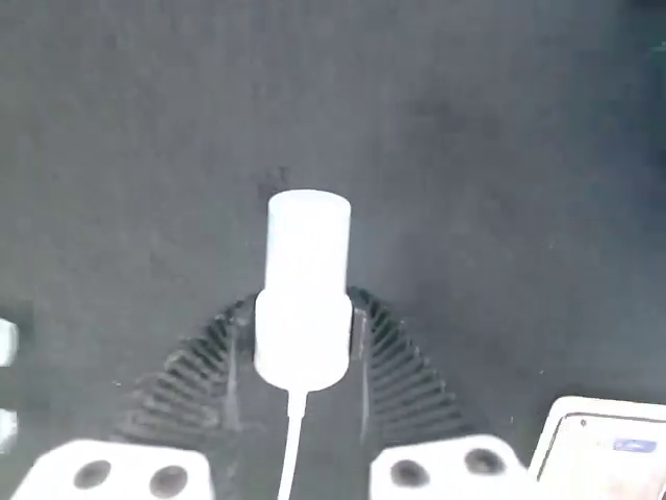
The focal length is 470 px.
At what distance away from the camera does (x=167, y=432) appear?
86 mm

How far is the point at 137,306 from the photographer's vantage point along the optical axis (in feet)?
0.637

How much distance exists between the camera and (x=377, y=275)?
0.650ft

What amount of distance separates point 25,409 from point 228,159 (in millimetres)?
140

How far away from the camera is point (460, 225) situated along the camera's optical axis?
0.194 m

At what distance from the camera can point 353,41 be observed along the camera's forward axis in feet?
0.560

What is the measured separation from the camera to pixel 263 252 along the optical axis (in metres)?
0.191

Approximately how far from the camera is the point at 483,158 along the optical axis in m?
0.187

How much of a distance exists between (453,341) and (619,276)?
0.077m

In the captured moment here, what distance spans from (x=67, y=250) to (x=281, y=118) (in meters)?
0.098

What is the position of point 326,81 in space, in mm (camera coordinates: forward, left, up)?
(174, 0, 60)

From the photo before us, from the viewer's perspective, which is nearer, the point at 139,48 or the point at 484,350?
the point at 139,48

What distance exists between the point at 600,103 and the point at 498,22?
52mm

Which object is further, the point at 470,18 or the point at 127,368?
the point at 127,368

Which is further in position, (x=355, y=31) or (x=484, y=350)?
(x=484, y=350)

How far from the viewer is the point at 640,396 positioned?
224mm

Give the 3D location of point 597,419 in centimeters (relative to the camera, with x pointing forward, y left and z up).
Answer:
(22.3, -12.8, -8.2)

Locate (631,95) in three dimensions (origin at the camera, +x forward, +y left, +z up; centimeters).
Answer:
(18.3, -11.8, 5.8)

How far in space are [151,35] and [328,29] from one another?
0.203 feet

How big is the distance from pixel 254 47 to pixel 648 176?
6.50 inches

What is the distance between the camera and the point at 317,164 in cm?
18.2
